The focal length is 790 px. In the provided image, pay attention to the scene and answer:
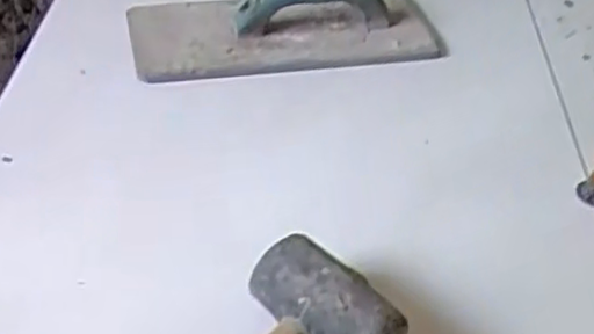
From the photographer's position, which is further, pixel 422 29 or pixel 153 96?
pixel 422 29

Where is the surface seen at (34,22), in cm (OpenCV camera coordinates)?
(-31.6, -17.3, 94.0)

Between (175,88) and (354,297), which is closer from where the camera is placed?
(354,297)

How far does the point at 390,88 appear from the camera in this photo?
82.9 cm

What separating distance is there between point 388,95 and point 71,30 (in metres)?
0.347

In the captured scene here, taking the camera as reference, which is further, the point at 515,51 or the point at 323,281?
the point at 515,51

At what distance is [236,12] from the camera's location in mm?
866

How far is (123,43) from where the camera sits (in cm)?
82.1

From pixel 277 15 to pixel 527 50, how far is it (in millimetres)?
290

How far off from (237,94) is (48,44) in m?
0.218

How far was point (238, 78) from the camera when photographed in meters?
0.824

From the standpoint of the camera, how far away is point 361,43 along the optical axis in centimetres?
87.8

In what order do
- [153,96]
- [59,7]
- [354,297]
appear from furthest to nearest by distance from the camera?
[59,7] > [153,96] > [354,297]

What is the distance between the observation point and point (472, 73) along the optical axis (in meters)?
0.866

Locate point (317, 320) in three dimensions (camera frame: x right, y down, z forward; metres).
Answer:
(0.014, 0.109, 0.564)

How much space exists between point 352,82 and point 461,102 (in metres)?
0.115

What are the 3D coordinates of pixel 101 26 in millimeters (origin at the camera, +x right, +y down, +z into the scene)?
(-206, -148, 825)

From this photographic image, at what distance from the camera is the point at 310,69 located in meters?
0.854

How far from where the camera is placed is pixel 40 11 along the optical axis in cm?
94.5

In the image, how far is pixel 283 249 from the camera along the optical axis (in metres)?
0.594

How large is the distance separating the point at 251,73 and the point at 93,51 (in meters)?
0.166

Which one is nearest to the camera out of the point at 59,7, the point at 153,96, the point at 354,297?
the point at 354,297
